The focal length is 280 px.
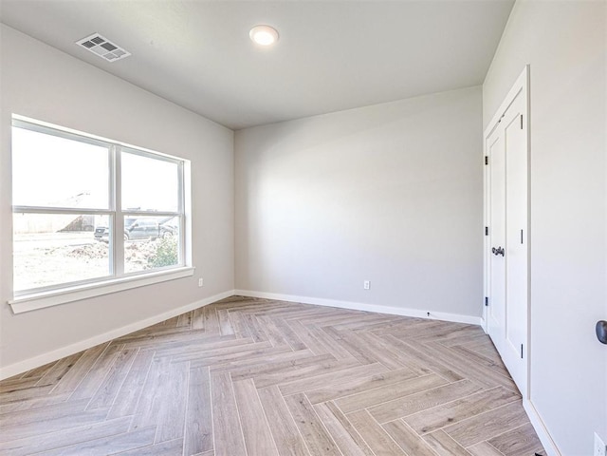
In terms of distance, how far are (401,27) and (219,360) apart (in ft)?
10.5

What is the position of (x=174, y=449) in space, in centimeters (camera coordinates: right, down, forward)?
(-69, 119, 149)

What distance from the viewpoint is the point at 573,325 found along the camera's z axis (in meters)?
1.23

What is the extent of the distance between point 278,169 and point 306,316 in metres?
2.25

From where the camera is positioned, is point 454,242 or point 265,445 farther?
point 454,242

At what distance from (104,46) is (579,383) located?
152 inches

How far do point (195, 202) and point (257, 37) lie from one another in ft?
7.80

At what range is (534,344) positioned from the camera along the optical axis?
166 centimetres

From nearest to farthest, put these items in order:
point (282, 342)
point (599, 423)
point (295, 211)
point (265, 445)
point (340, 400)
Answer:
1. point (599, 423)
2. point (265, 445)
3. point (340, 400)
4. point (282, 342)
5. point (295, 211)

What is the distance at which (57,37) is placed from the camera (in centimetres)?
232

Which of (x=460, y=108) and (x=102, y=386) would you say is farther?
(x=460, y=108)

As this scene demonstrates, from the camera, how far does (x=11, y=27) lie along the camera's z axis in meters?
2.19

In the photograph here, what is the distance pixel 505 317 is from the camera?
234 centimetres

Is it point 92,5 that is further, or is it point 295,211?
point 295,211

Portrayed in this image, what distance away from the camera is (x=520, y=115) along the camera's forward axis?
1897mm

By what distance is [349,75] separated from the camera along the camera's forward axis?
2967 mm

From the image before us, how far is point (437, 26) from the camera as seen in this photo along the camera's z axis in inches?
87.7

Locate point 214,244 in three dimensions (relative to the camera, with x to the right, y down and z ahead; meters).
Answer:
(-1.39, 0.26, 4.35)

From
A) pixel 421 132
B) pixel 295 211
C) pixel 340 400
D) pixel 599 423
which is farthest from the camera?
pixel 295 211

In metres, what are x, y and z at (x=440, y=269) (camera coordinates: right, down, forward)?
(1.68, 0.51, 3.41)

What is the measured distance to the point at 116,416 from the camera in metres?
1.76

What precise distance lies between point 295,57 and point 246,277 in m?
3.29

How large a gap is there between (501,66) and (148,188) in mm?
3912
